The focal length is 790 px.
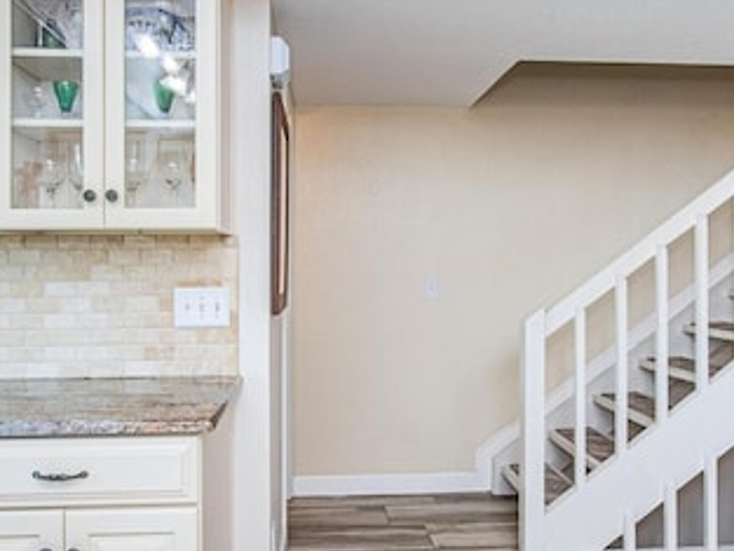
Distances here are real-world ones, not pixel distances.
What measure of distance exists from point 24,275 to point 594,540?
242 cm

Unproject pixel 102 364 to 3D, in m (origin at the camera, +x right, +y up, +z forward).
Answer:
(-0.79, -0.27, 2.35)

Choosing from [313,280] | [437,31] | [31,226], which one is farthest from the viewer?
[313,280]

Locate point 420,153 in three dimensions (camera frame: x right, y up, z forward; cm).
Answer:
(29, 64, 419)

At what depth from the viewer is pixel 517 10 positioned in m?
2.59

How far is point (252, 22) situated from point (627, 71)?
99.1 inches

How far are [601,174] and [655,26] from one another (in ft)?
4.99

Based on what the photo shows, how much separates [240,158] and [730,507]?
3356mm

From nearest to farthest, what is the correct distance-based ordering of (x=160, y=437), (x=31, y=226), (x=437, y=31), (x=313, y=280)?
(x=160, y=437), (x=31, y=226), (x=437, y=31), (x=313, y=280)

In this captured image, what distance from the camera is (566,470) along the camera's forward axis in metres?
3.87

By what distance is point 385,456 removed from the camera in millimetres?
4170

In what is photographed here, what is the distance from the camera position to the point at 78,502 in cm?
171

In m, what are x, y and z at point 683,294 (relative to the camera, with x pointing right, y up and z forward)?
(1.71, -0.10, 4.20)

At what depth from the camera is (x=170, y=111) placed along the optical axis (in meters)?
2.15

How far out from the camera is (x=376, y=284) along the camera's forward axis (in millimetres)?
4173

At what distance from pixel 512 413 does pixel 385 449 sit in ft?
2.34

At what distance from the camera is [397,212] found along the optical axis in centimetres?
419

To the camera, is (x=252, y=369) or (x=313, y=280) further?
(x=313, y=280)

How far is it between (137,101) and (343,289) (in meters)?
2.15

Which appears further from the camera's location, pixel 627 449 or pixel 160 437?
pixel 627 449

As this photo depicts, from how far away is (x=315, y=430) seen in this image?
4.15m

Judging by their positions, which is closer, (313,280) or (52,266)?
(52,266)

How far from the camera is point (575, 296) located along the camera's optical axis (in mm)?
3275
